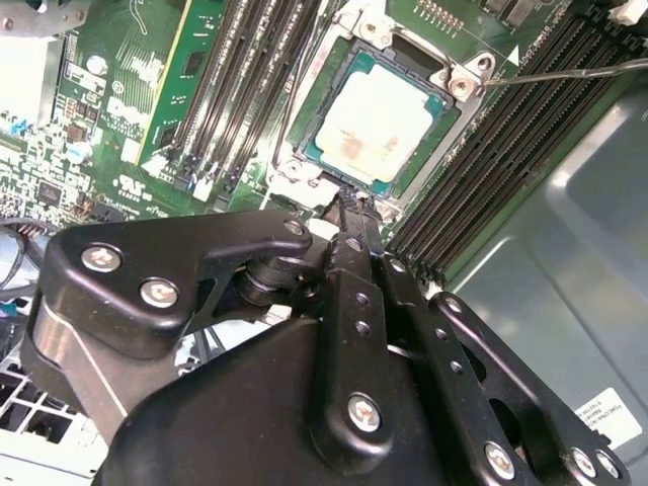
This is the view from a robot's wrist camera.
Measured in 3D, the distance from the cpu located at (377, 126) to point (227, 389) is 145 millimetres.
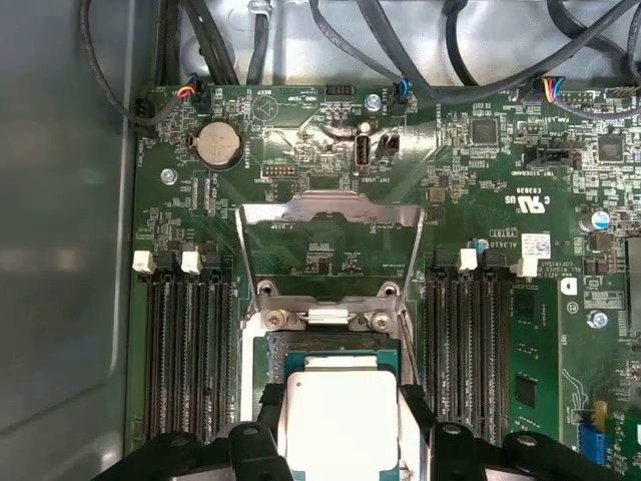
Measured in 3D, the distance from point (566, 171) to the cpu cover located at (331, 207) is 110 millimetres.
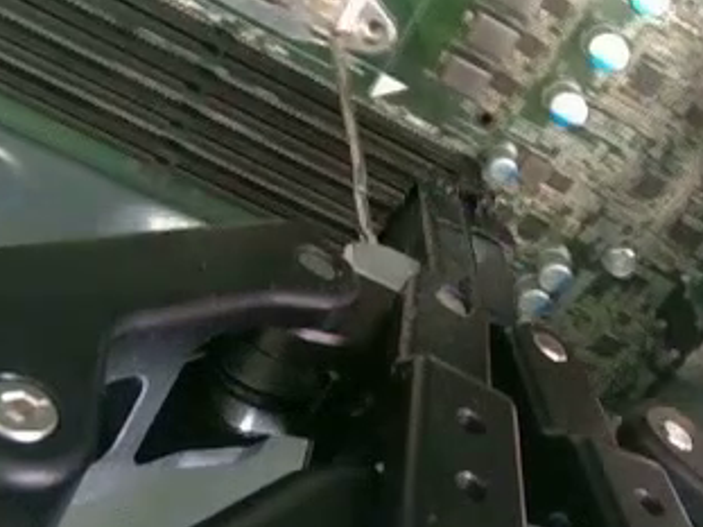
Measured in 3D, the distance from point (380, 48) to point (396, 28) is 6 millimetres.
